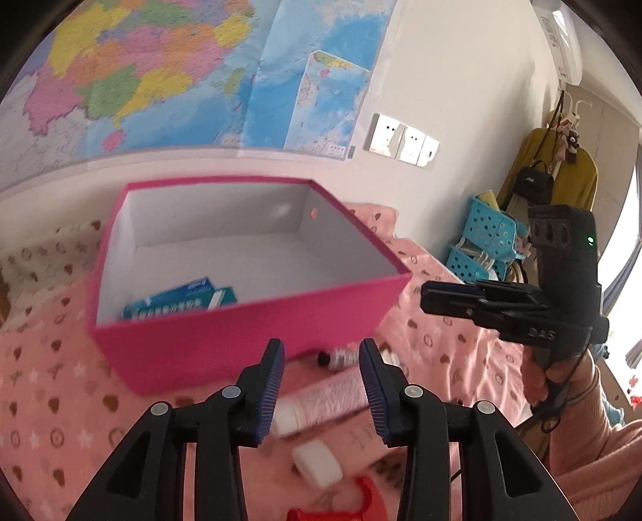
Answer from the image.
Camera distance of pixel <368, 427>?
(a) 9.0 cm (b) 13.0 cm (c) 6.2 cm (d) 18.8 cm

(d)

the depth at pixel <349, 388>?
(a) 11.8 cm (b) 21.4 cm

(b)

Measured from the camera, is pixel <251, 257> farther than pixel <368, 148>?
(a) Yes (b) No

(b)

